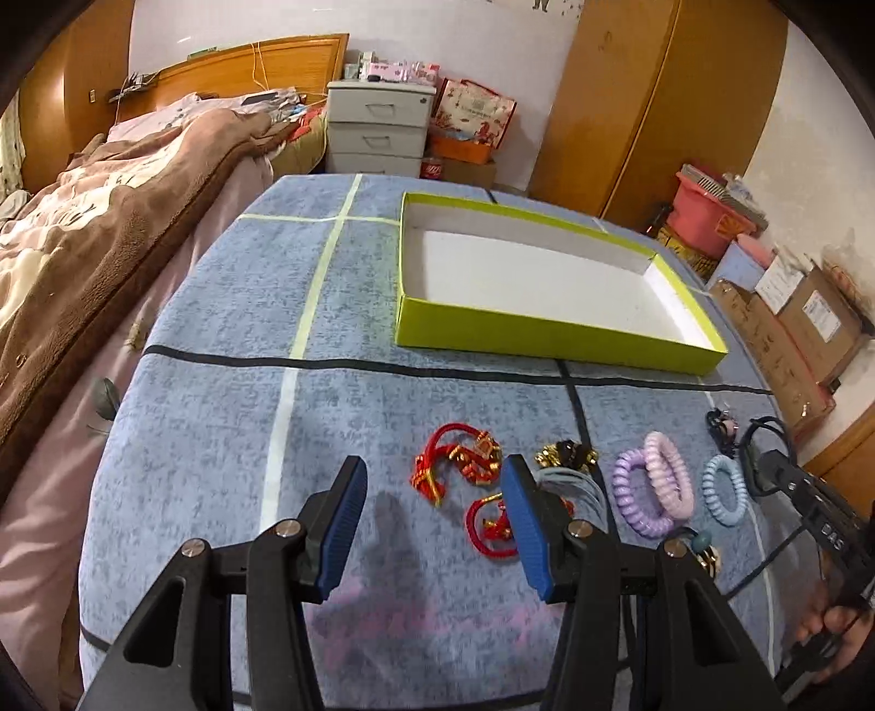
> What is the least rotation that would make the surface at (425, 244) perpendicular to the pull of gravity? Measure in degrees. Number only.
1
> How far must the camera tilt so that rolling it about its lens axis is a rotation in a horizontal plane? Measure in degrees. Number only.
43
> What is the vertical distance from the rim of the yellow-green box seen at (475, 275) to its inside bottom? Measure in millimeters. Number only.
31
